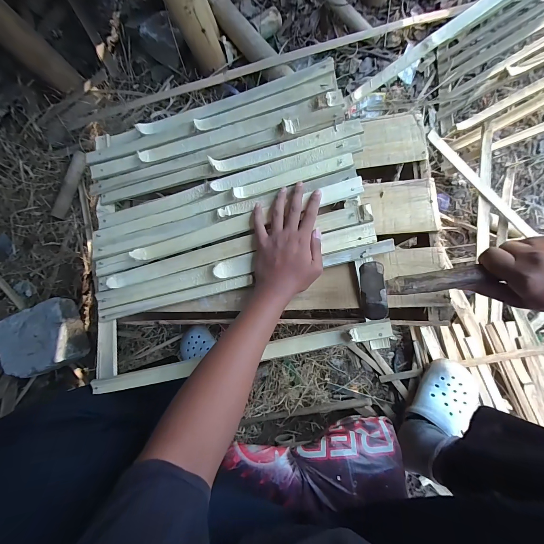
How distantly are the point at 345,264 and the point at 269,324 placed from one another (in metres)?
0.164

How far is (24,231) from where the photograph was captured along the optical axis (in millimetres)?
889

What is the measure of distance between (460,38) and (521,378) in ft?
3.086

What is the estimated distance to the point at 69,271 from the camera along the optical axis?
0.869 metres

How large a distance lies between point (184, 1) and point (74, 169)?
608 millimetres

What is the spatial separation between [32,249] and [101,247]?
0.604 meters

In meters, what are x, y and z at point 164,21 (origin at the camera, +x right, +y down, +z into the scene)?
(-0.341, -0.794, 0.822)

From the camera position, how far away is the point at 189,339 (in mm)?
755

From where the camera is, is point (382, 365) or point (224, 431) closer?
point (224, 431)

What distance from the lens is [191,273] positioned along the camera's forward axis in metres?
0.456

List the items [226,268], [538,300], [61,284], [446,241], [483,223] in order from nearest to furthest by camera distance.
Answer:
1. [538,300]
2. [226,268]
3. [483,223]
4. [446,241]
5. [61,284]

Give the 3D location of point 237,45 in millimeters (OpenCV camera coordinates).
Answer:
(-113, -733, 841)

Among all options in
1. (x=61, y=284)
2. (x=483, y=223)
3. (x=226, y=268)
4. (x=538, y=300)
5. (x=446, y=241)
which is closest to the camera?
(x=538, y=300)

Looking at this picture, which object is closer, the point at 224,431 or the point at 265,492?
the point at 224,431

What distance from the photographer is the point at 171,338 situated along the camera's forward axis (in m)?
0.808

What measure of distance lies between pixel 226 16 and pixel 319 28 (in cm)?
29.3

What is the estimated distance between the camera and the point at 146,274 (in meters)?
0.463

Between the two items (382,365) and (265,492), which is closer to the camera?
(265,492)

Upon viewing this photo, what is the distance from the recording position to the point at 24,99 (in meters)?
0.872

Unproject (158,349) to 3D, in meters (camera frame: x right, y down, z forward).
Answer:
(-0.347, 0.238, 0.795)

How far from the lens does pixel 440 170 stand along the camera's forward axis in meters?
0.722

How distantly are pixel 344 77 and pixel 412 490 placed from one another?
1.195 meters

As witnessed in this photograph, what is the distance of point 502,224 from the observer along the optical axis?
0.646m
